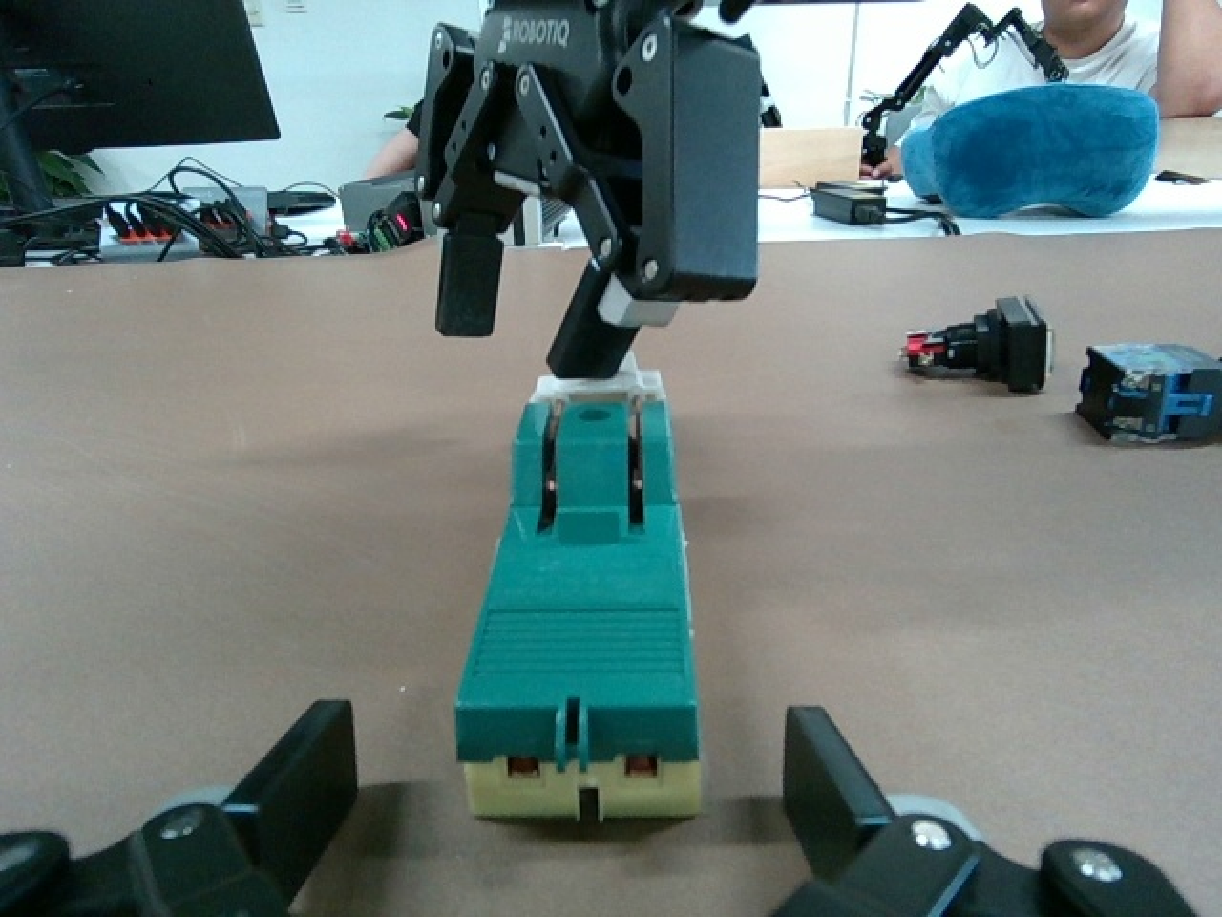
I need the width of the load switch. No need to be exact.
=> 4 centimeters.
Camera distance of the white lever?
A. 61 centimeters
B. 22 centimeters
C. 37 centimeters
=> B
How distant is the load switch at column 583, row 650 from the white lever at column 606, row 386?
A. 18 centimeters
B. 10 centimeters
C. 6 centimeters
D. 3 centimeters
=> B
